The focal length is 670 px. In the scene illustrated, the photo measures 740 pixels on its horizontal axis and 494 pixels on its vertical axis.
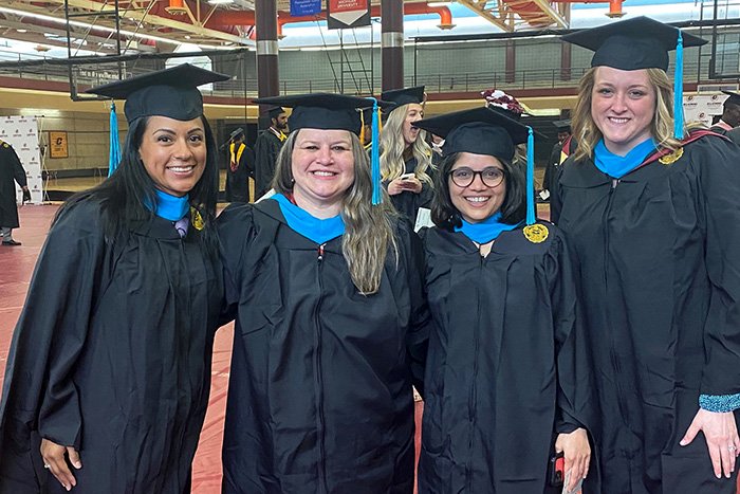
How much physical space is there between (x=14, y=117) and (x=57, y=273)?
15.9 meters

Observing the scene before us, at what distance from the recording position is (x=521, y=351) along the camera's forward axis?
6.36 feet

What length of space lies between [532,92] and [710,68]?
14.0 m

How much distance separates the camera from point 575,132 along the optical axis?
219cm

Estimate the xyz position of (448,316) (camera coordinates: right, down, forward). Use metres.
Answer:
(0.23, 0.21, 2.01)

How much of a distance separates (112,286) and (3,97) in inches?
679

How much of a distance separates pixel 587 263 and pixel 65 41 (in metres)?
20.8

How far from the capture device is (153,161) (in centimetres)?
197

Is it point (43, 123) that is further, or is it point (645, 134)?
point (43, 123)

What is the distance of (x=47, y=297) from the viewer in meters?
1.84

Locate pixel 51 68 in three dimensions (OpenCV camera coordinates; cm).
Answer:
(-943, -529, 1992)

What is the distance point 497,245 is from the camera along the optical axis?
1999mm

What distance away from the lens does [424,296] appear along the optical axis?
83.2 inches

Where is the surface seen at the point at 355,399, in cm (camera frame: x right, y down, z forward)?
(-4, 45, 199)

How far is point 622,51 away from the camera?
204 cm

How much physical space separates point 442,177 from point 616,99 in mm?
564

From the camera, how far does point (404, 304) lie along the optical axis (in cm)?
207

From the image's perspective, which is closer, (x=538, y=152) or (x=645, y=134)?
(x=645, y=134)

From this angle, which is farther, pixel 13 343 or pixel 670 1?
pixel 670 1

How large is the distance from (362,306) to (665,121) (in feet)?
3.42

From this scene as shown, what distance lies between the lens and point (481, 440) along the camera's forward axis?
77.7 inches
